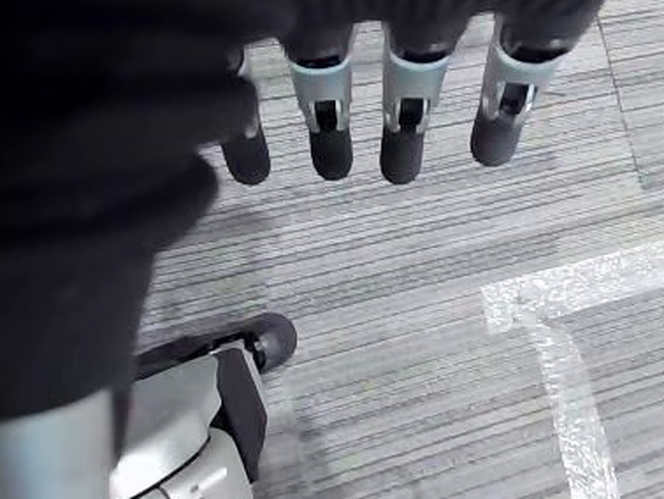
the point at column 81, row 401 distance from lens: 4.2 inches
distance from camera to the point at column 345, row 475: 21.9 inches
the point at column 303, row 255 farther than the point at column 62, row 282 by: 18.7 inches
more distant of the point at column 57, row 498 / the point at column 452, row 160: the point at column 452, row 160
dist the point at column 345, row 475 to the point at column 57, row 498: 18.8 inches
